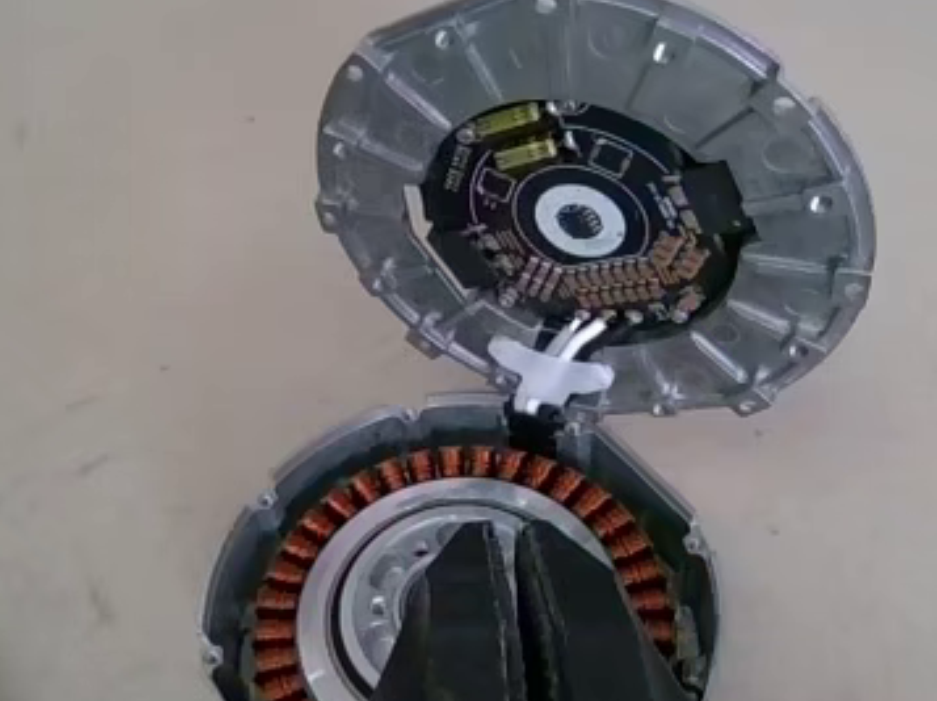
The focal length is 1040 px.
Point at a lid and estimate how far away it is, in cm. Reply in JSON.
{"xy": [591, 192], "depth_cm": 16.9}
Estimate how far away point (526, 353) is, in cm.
19.5
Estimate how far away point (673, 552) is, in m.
0.185
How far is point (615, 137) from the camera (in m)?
0.159
